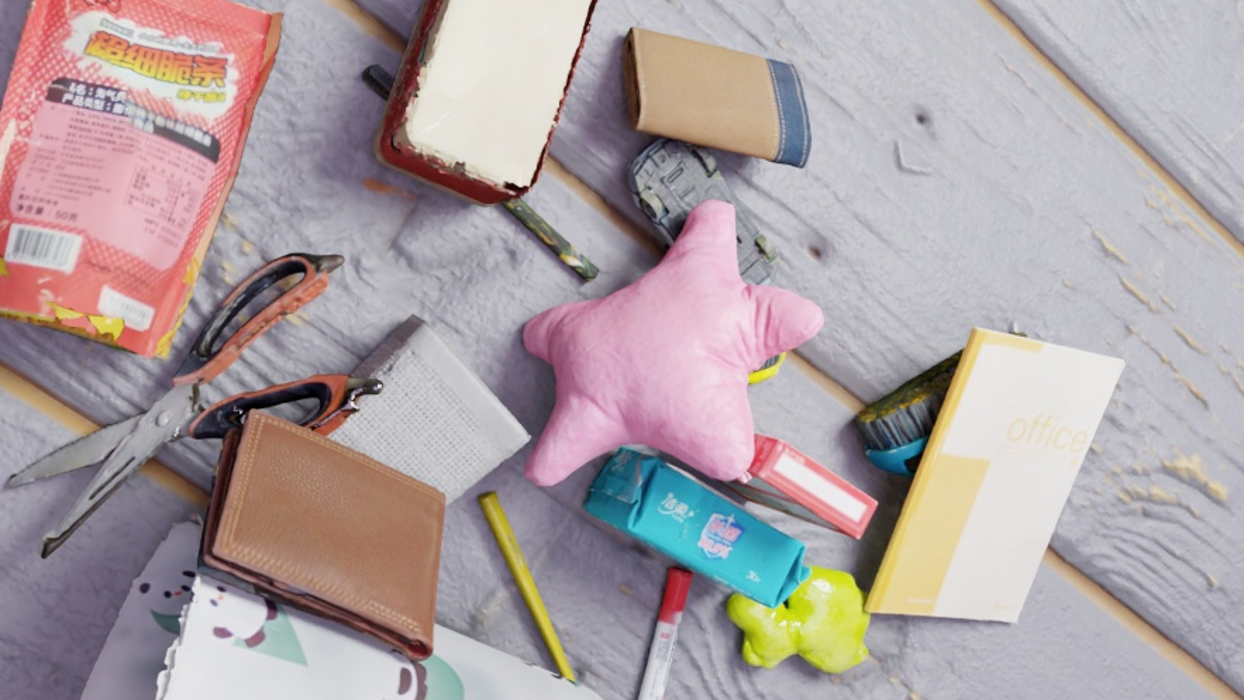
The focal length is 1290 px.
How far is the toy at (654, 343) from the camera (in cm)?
74.8
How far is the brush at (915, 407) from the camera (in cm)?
88.4
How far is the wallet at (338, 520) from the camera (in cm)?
64.1
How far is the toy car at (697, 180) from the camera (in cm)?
82.2
